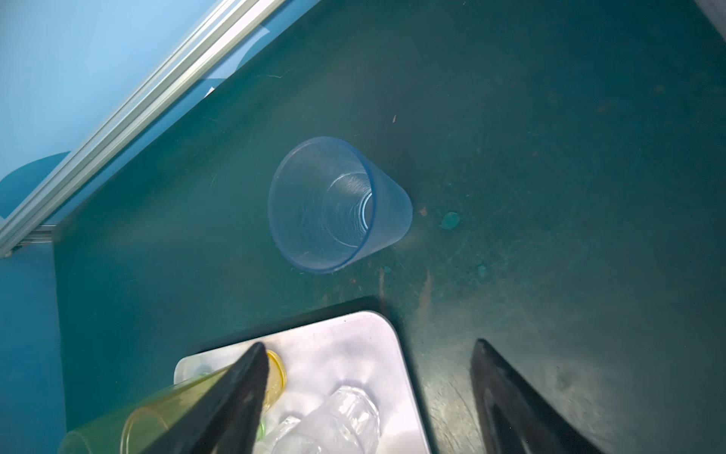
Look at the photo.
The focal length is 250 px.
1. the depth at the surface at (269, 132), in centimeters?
36.5
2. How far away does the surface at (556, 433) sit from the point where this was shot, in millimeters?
59
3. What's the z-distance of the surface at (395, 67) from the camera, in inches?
11.7
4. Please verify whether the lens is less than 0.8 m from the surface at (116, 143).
Yes
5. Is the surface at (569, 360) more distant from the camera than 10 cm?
Yes
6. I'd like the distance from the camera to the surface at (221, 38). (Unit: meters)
0.315
